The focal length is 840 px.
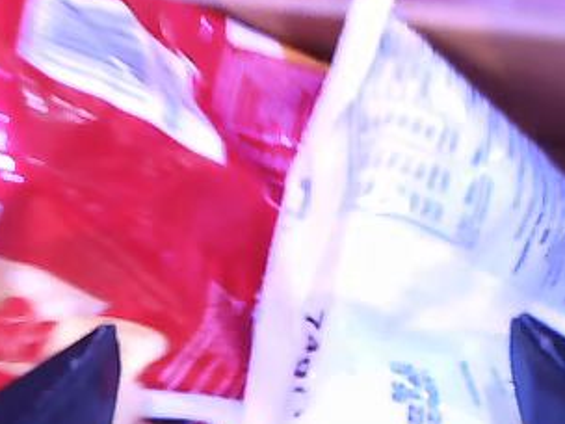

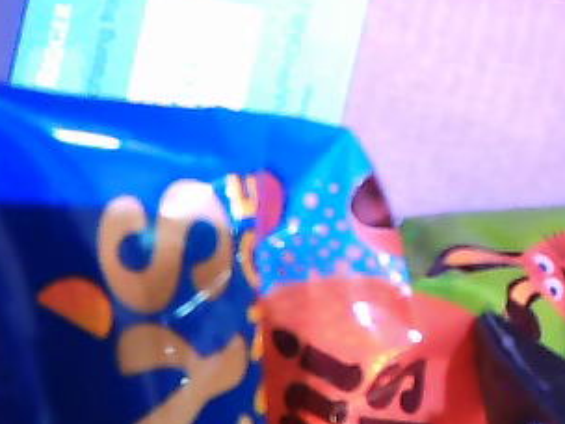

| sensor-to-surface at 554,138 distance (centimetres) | 16.1 |
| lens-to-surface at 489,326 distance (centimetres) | 12.6 |
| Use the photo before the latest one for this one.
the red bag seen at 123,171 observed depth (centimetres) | 16.0 |
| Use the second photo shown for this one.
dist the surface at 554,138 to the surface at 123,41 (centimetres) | 8.4 |
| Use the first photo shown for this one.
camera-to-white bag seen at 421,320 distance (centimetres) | 16.0 |
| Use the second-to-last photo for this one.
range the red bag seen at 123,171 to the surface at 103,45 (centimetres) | 2.7 |
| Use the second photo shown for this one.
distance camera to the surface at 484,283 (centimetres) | 13.5 |
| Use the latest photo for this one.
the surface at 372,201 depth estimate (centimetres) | 12.1 |
